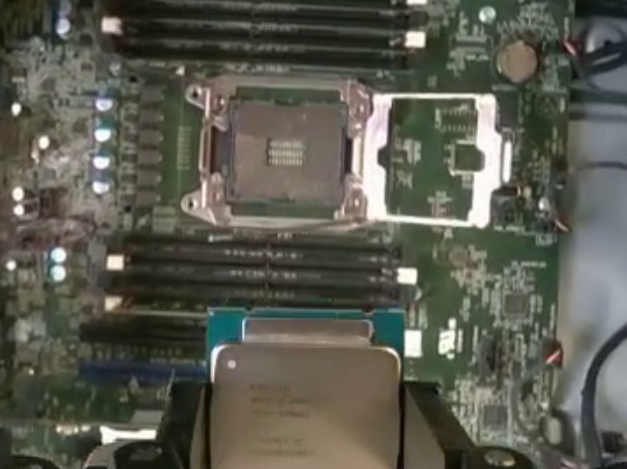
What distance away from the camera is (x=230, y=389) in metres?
0.161

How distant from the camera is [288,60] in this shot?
0.347m

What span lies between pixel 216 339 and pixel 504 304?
242 millimetres

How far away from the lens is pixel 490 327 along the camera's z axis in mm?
373

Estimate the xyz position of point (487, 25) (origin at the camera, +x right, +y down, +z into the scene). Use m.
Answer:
(0.088, -0.107, 0.357)

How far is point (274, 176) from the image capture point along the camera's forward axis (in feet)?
1.155

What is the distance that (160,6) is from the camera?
13.26 inches

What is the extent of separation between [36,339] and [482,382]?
233mm

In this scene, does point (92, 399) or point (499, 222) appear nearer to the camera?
point (92, 399)

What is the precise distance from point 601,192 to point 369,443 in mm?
274

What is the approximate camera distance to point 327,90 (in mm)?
351

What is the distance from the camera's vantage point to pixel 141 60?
0.342 metres

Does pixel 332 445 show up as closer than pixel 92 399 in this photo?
Yes

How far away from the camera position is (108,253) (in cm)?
33.2

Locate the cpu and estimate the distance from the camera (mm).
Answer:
(302, 441), 162 mm

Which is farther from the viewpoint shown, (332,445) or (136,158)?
(136,158)

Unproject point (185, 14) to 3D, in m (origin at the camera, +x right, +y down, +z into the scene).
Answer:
(-0.065, -0.111, 0.340)

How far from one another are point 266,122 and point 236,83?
0.025 m
